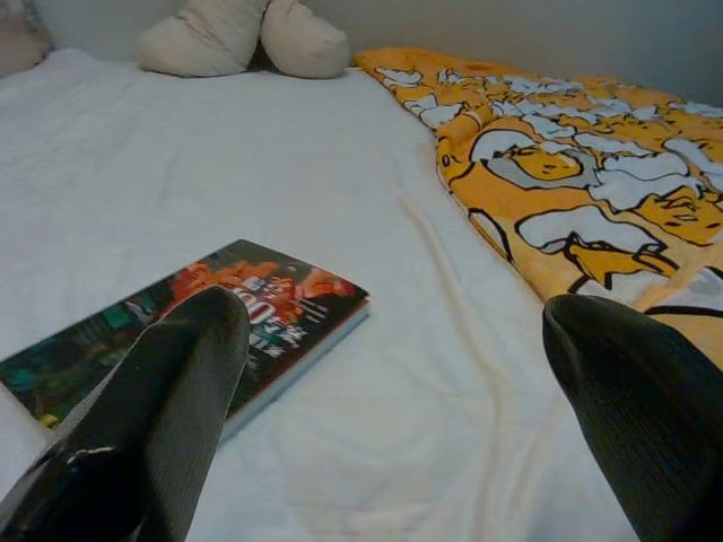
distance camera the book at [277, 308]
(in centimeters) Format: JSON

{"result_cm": 32.4}

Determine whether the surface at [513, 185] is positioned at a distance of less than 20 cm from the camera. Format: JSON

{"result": false}

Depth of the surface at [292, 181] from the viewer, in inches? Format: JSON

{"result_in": 21.5}

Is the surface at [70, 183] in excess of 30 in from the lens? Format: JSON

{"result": false}

